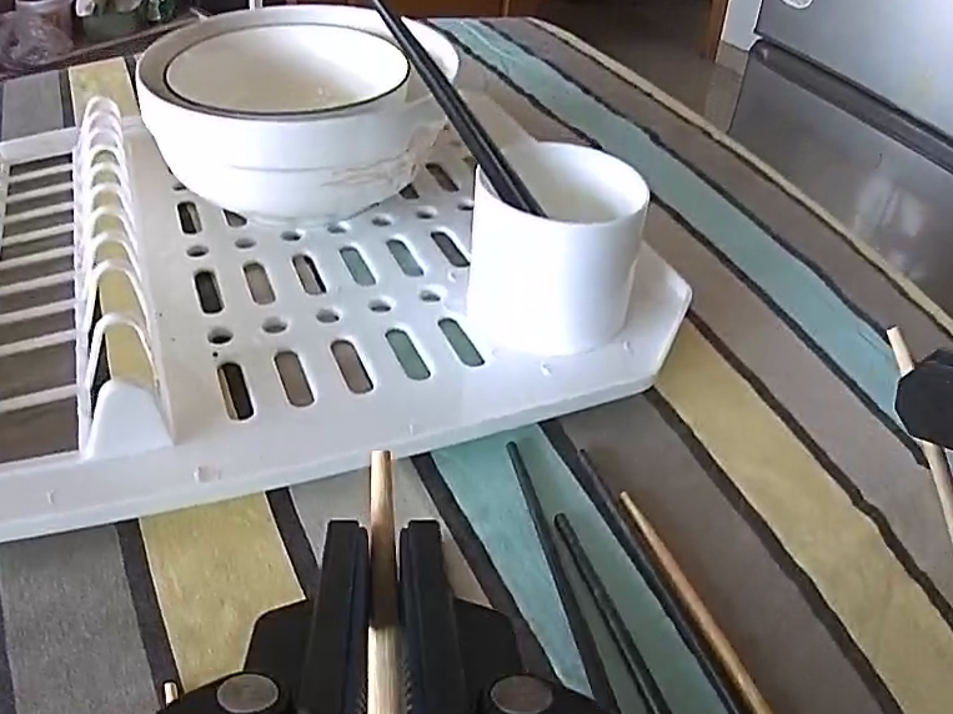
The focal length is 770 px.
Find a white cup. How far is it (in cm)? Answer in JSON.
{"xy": [553, 278], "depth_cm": 27.7}
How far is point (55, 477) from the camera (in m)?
0.241
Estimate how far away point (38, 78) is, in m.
0.521
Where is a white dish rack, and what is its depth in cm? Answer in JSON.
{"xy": [39, 341], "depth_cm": 29.8}
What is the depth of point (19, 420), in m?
0.267
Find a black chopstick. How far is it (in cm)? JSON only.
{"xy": [511, 189], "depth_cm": 29.4}
